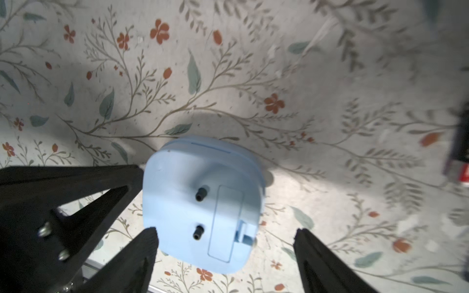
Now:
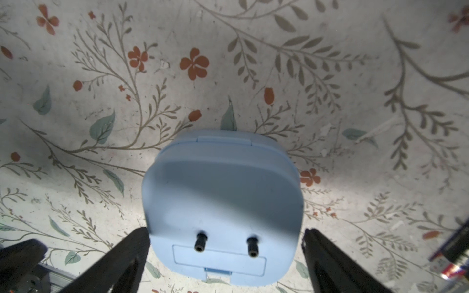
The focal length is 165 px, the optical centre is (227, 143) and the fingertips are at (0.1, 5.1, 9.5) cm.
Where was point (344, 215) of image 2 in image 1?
[321, 138]
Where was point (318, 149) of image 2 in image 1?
[272, 72]
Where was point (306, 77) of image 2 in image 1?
[241, 11]
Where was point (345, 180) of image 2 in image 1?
[308, 97]
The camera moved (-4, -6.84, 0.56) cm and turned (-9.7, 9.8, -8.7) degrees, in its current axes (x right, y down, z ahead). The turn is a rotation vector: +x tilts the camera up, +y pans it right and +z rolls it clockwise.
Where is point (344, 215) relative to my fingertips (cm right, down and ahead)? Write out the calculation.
In image 1: (321, 138)
Lens distortion: small
With the camera's turn undone = (321, 138) rotated by (9.7, -9.8, 8.7) degrees = (289, 123)
Shift in y = 123 - 215 = -92 px
Pixels from centre = 123 - 143 = -20 px
Depth = (focal length * move down - pixels from centre * move ahead) / shift = (165 * (-6.84) - (-20) * 0.56) / (-92) = (-1128.6 - (-11.2)) / (-92) = -1117.4 / (-92) = 12.1 cm
Right of the camera: about 8.6 cm
Down from the camera: about 5.0 cm
From the fingertips = (right, down, depth) - fingertips = (8.6, 5.0, 12.1) - (0.1, 5.1, 9.5) = (8.5, -0.1, 2.6) cm
Between the fingers? no
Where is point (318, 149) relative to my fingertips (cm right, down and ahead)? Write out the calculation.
In image 1: (272, 72)
Lens distortion: small
With the camera's turn undone = (272, 72) rotated by (9.7, -9.8, 8.7) degrees = (258, 46)
Shift in y = 46 - 149 = -103 px
Pixels from centre = 46 - 143 = -97 px
Depth = (focal length * move down - pixels from centre * move ahead) / shift = (165 * (-6.84) - (-97) * 0.56) / (-103) = (-1128.6 - (-54.32)) / (-103) = -1074.28 / (-103) = 10.4 cm
Right of the camera = (x - centre x) * depth / focal length = (318 - 227) * 10.4 / 165 = 5.7 cm
Down from the camera = (y - centre y) * depth / focal length = (149 - 143) * 10.4 / 165 = 0.4 cm
From the fingertips = (right, down, depth) - fingertips = (5.7, 0.4, 10.4) - (0.1, 5.1, 9.5) = (5.6, -4.7, 0.9) cm
Between the fingers? no
